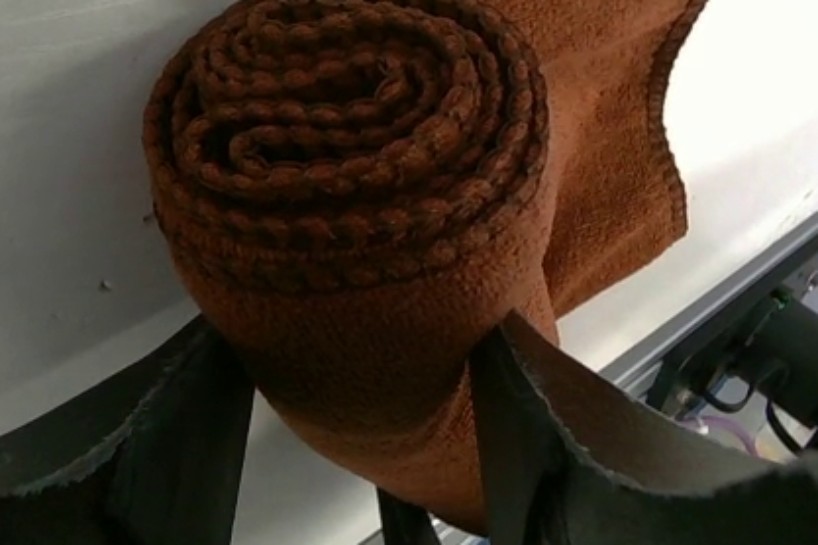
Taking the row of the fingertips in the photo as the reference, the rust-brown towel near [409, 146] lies above it.
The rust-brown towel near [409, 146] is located 6 centimeters from the end effector's fingertips.
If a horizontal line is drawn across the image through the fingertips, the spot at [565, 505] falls below it.
